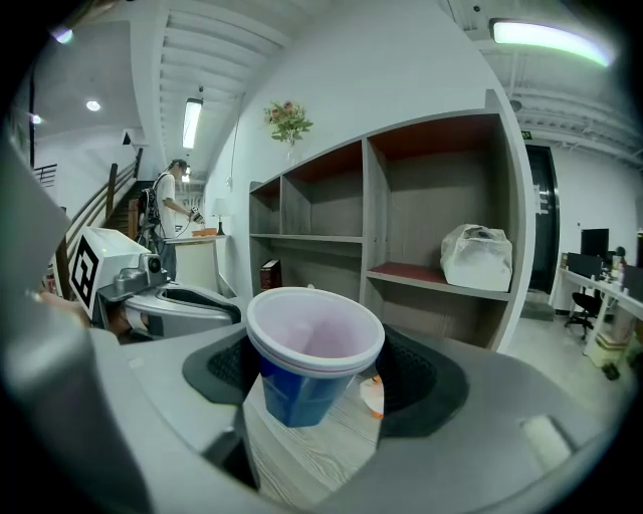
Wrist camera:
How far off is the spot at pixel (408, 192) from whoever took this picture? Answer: 328 millimeters or so.
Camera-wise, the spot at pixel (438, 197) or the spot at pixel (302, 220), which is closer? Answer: It looks like the spot at pixel (438, 197) is nearer.
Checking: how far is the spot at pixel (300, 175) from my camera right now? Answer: Depth: 474 millimeters.
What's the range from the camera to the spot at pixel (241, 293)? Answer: I'd say 1366 millimeters.
